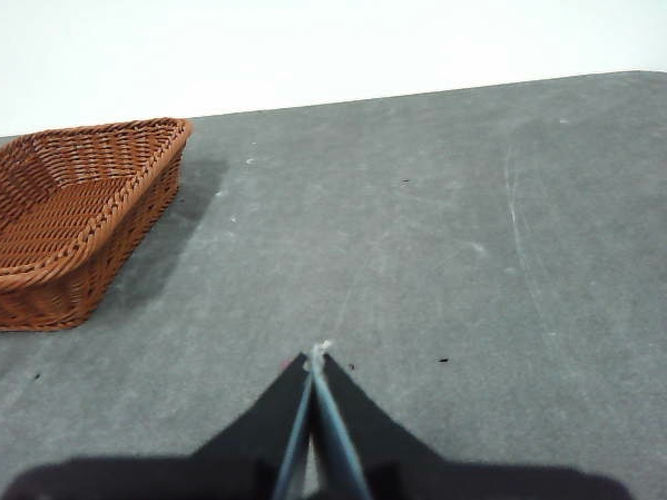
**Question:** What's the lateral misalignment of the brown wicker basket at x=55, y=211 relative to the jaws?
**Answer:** The lateral offset of the brown wicker basket from the gripper fingertips is 253 millimeters to the left.

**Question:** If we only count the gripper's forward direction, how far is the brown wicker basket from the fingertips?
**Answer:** In the pointing direction, the distance still to close between the jaws and the brown wicker basket is 356 millimeters.

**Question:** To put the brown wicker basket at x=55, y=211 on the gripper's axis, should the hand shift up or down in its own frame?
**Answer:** In the end effector's frame, the vertical direction toward the brown wicker basket at x=55, y=211 is down.

